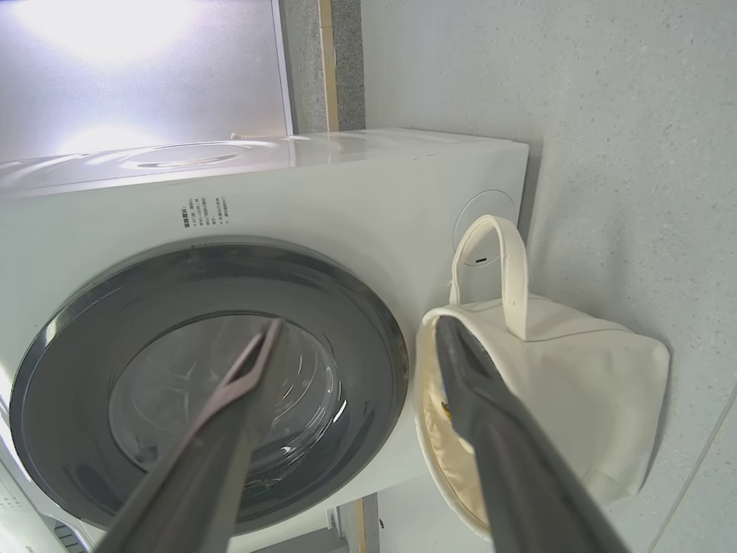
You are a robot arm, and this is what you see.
The actual distance between pixel (638,256) and pixel (684,466) is close to 237 millimetres.
Pixel (638,256) sits 430 millimetres from the camera.
The straight-line distance between pixel (658,515) and pixel (318,219) is 542 millimetres.
The camera is separated from pixel (262,216) by 413 millimetres.
The camera sees pixel (229,276) at a depth of 391 millimetres.
